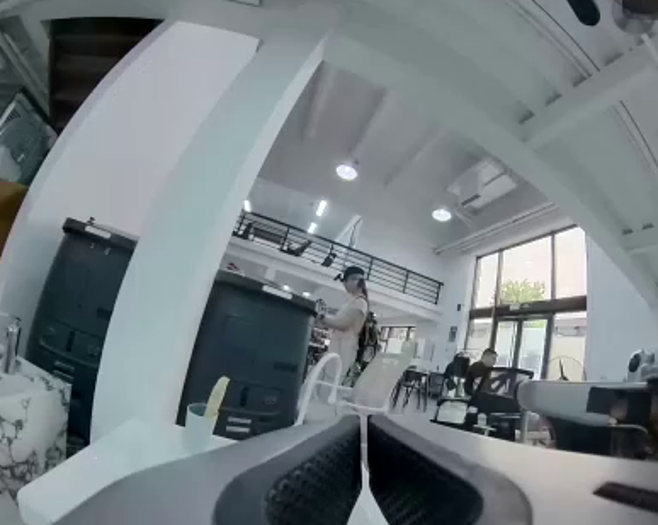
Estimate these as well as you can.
I'd like to know the distance between point (323,274) and point (306,162). Measure in feet. 9.5
Tell me if point (371,393) is nearer to the camera than 9 feet. Reply YES or NO. YES
How far does the camera sit from point (471,299) (feet)? 20.6
I want to know how far point (306,162) is from the camera. Measure in feet. 21.1
Please verify whether the lens is less than 6 feet from point (291,344). Reply YES or NO. YES
what is distance of point (414,274) to the camera
Measure in feet. 22.6
